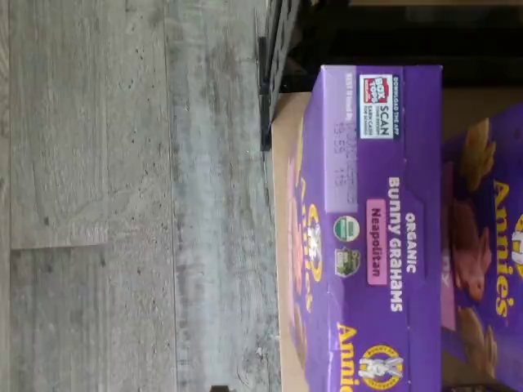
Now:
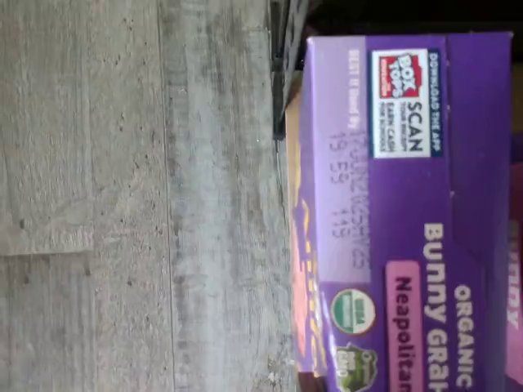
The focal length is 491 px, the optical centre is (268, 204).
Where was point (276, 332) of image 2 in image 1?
[263, 313]
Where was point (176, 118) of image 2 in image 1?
[180, 132]
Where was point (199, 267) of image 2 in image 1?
[198, 257]
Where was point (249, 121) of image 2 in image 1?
[241, 135]
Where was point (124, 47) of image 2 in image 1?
[136, 73]
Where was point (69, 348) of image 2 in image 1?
[85, 327]
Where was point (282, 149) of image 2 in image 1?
[268, 158]
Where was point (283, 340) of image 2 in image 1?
[269, 319]
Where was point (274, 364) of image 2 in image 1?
[261, 340]
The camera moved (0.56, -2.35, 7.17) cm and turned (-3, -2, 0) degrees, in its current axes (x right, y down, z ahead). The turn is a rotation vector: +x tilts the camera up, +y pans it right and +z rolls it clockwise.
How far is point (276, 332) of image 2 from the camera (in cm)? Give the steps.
Match in image 1: (263, 313)
Lens distortion: small
With the camera's turn undone = (263, 313) rotated by (3, 2, 0) degrees = (280, 286)
Disparity in y = 286 − 332 = -46 px
Pixels from centre = 286 − 204 = 82 px
Depth = (focal length × move down − pixels from centre × move ahead) / disparity = (491 × (-2.35) − 82 × 7.17) / (-46) = (-1153.85 − 587.94) / (-46) = -1741.79 / (-46) = 37.9 cm
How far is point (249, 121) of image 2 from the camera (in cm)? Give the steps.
Match in image 1: (241, 135)
Lens distortion: small
With the camera's turn undone = (241, 135) rotated by (3, 2, 0) degrees = (258, 109)
Disparity in y = 109 − 121 = -12 px
Pixels from centre = 109 − 204 = -95 px
Depth = (focal length × move down − pixels from centre × move ahead) / disparity = (491 × (-2.35) − (-95) × 7.17) / (-12) = (-1153.85 − (-681.15)) / (-12) = -472.7 / (-12) = 39.4 cm
